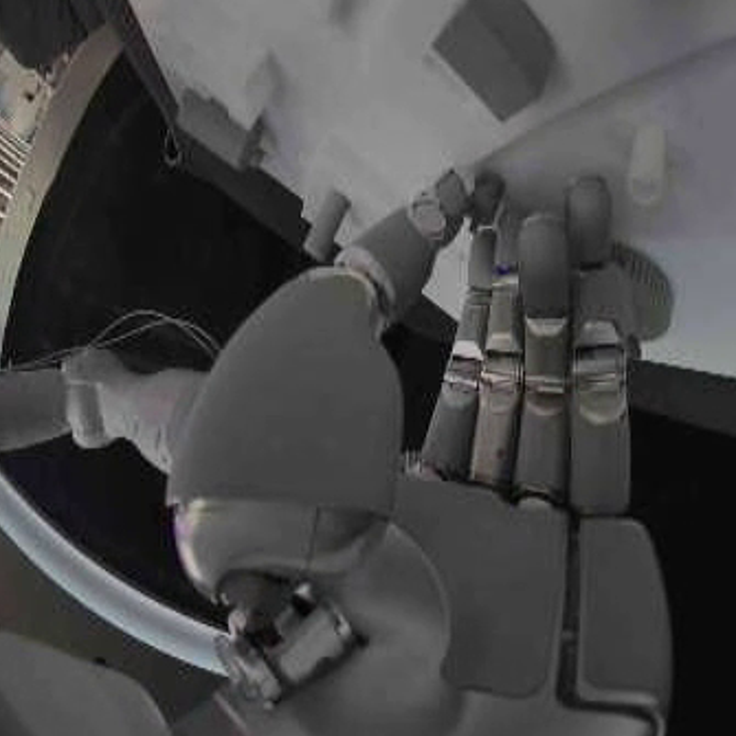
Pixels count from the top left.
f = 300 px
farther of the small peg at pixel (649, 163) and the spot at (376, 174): spot at (376, 174)
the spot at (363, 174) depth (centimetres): 15.0
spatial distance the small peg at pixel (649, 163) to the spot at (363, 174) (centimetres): 13.8
